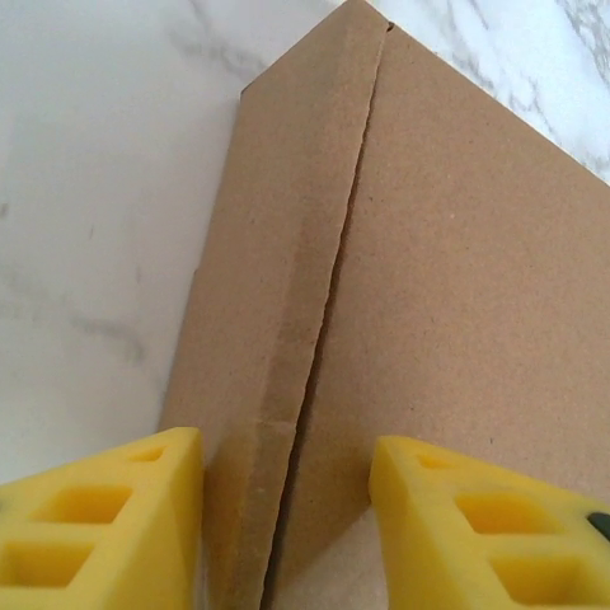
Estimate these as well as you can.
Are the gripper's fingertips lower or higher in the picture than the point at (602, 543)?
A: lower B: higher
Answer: B
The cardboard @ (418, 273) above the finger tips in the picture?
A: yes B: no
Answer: A
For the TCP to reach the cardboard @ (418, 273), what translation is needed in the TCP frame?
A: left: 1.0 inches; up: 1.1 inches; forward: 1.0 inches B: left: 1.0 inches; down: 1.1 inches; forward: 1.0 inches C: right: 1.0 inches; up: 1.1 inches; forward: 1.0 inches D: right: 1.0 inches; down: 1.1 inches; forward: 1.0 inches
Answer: C
